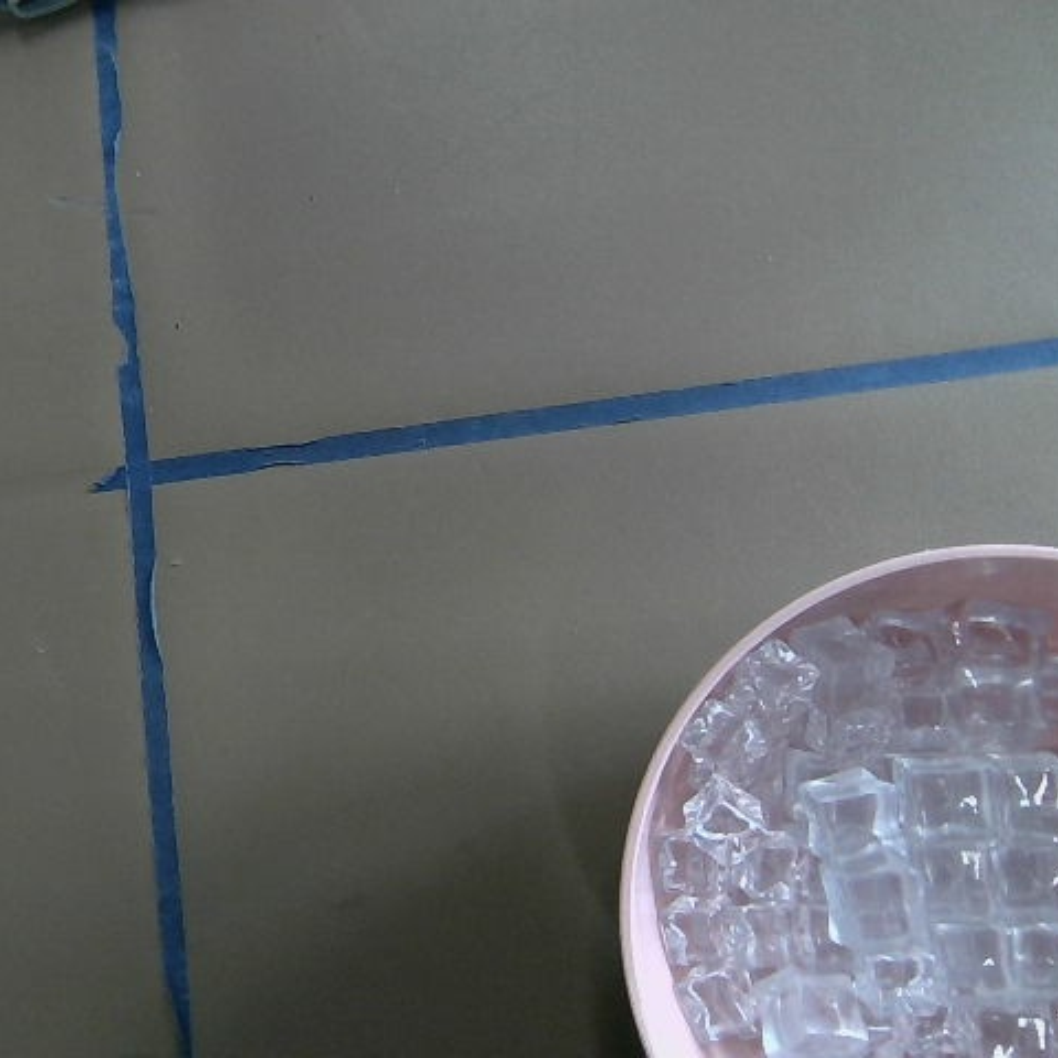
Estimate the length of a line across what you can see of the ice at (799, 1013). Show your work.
True size ≈ 2.9 cm
Opposite edges: (761, 1013), (860, 1013)
Size in pixels = 860 − 761 = 99 px
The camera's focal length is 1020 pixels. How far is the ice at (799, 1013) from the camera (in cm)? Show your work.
Distance = focal length × true size ÷ size in pixels = 1020 × 2.9 ÷ 99 = 29.9 cm
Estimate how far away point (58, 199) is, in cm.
42.4
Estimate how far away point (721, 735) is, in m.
0.321
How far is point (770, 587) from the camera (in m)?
0.375
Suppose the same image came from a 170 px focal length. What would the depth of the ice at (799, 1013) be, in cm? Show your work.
Distance = focal length × true size ÷ size in pixels = 170 × 2.9 ÷ 99 = 5.0 cm
